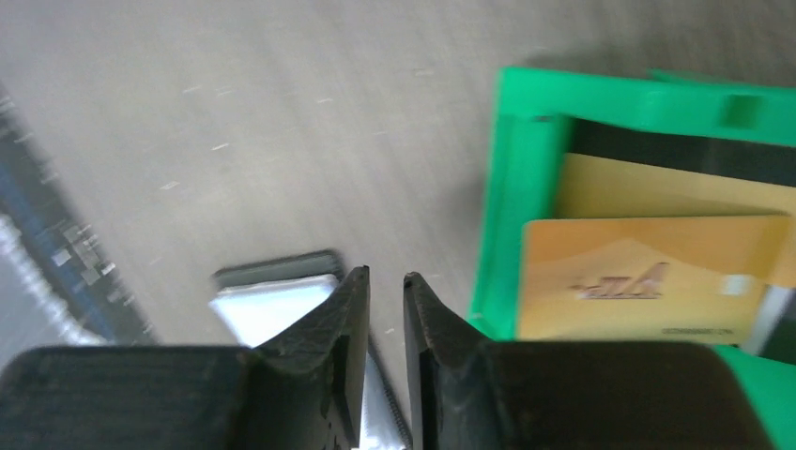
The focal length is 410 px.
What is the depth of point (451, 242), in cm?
20.7
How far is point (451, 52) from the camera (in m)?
0.171
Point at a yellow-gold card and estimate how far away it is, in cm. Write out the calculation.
Position in the image: (656, 278)
Edge pixels: (522, 279), (766, 279)
Size in pixels = 766 − 522 = 244 px
Real size ≈ 8.4 cm
Distance = focal length × real size ÷ size in pixels = 410 × 8.4 ÷ 244 = 14.1 cm
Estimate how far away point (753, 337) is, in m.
0.150
